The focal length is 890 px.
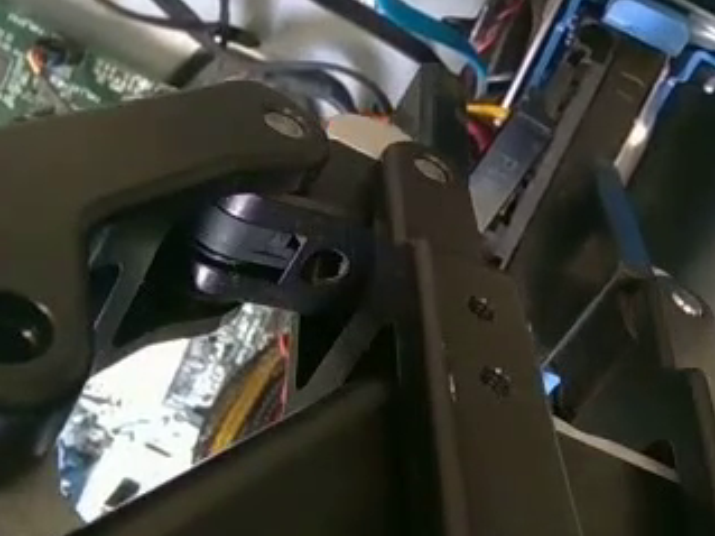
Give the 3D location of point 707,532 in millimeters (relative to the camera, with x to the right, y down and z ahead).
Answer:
(33, 25, 82)

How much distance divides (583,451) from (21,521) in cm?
5.2

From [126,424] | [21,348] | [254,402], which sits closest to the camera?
[21,348]

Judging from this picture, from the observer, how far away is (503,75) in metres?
0.203

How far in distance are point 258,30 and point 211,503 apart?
0.890 feet

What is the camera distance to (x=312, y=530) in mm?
71

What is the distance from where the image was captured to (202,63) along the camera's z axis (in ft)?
1.069

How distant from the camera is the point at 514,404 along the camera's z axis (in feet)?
0.266

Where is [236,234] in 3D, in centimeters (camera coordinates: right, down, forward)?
(-1.4, -0.4, 10.5)

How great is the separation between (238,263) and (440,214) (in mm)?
25

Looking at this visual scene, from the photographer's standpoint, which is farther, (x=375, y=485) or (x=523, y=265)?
(x=523, y=265)

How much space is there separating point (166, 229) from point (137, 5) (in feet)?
0.837

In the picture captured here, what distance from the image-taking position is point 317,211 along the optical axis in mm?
110

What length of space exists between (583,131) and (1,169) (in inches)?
4.78

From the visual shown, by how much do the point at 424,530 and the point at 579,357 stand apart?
67 mm

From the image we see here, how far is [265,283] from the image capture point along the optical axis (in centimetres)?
10.9

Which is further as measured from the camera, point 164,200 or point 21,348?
point 164,200

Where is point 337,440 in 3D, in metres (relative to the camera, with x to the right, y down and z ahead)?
(-0.002, 0.015, 0.080)

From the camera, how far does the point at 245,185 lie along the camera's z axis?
102mm

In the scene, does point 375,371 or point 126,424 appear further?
point 126,424

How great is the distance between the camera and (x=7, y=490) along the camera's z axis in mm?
70

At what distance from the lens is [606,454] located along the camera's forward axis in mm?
93

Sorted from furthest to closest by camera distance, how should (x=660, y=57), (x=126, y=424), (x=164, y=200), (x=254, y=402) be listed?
(x=126, y=424), (x=254, y=402), (x=660, y=57), (x=164, y=200)
